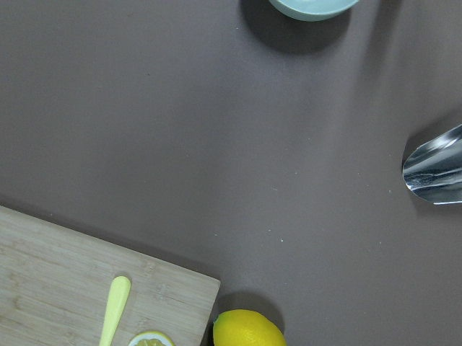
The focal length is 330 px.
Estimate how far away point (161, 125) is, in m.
0.404
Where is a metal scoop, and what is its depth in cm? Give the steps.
Location: (432, 169)
Edge pixels: (432, 140), (432, 202)
Apparent size = 202 - 140 = 62 px
Actual size: about 7.3 cm
Distance from the camera = focal length * actual size / apparent size = 330 * 7.3 / 62 = 38.9 cm
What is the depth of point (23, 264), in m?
0.387
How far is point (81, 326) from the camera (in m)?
0.386
